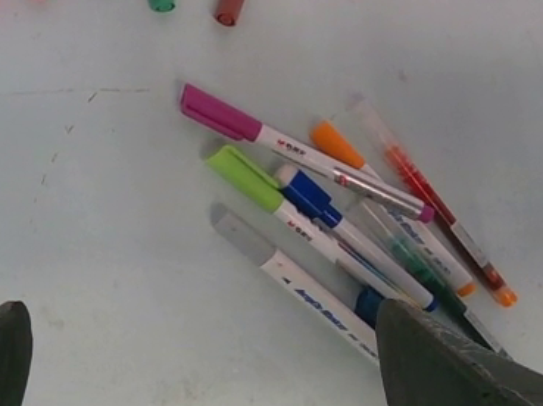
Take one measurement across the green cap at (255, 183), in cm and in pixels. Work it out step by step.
Actual size: about 4.0 cm
Opposite edges: (217, 152), (281, 204)
Apparent size = sqrt((281 - 217)^2 + (204 - 152)^2) = 82 px
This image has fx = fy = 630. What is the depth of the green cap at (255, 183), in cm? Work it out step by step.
Distance = focal length * actual size / apparent size = 630 * 4.0 / 82 = 30.7 cm
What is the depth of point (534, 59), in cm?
40.1
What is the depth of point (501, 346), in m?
0.343
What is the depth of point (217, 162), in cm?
30.2
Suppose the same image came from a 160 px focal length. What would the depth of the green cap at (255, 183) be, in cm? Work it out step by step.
Distance = focal length * actual size / apparent size = 160 * 4.0 / 82 = 7.8 cm
